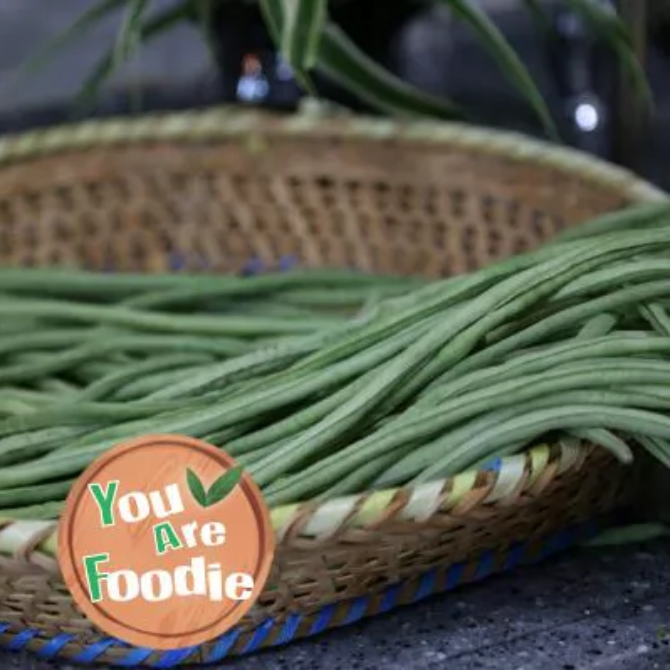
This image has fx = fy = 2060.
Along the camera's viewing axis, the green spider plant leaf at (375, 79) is 108.1 cm out.
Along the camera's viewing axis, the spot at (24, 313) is 97.1 cm out.
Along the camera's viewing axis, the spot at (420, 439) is 78.9 cm out.
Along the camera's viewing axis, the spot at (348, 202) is 112.2 cm out.
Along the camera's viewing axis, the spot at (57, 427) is 84.2 cm out.
